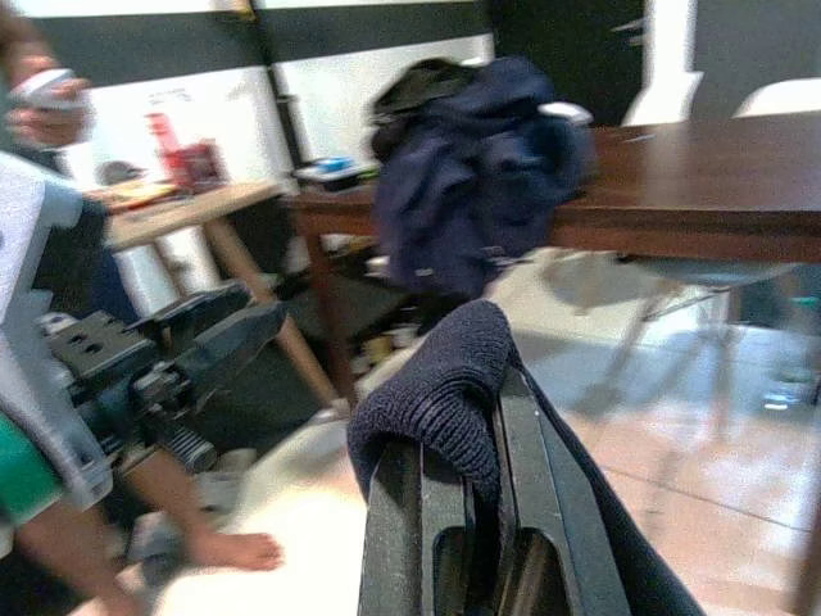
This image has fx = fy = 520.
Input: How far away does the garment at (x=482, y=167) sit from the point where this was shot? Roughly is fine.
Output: 66cm
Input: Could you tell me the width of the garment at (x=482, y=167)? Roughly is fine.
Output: 28cm
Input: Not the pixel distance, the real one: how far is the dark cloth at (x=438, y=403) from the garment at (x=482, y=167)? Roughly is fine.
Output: 62cm
